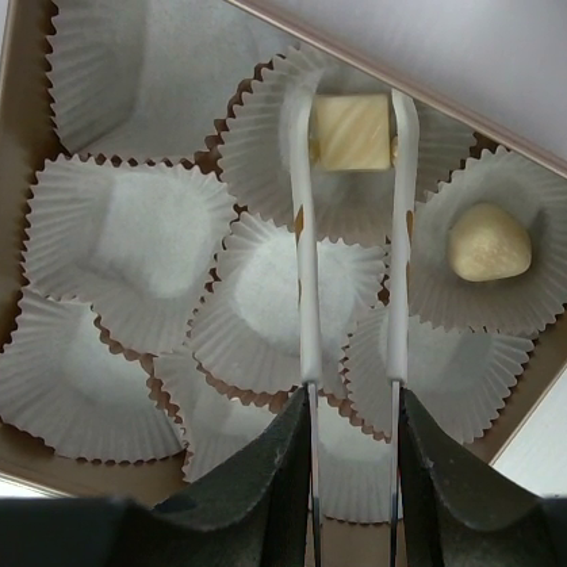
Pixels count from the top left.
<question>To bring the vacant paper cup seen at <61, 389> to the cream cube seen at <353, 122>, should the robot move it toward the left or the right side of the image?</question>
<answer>right</answer>
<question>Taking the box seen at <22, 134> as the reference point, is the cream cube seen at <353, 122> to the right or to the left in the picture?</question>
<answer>right</answer>
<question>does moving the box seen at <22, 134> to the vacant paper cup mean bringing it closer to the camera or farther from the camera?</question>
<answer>farther</answer>
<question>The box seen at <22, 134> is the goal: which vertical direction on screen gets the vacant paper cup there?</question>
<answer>up</answer>
